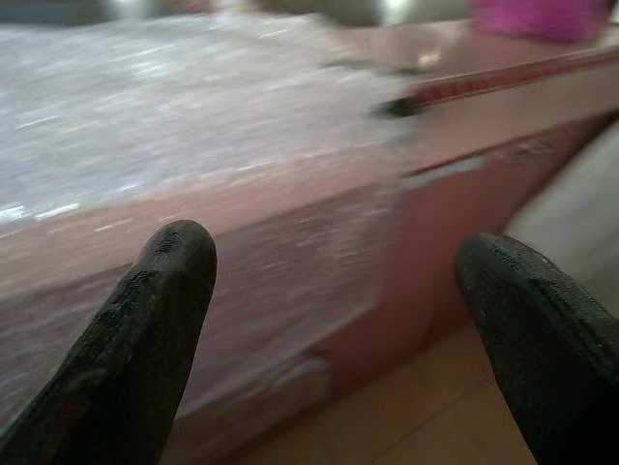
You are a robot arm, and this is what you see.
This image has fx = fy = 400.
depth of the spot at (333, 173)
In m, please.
0.265
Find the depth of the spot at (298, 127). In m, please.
0.249
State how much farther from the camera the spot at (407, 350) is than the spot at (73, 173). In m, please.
0.660
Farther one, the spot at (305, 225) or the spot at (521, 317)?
spot at (305, 225)
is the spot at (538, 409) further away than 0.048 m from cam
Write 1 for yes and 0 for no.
1
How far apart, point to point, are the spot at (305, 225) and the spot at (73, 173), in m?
0.158
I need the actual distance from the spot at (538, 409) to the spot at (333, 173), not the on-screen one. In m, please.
0.210
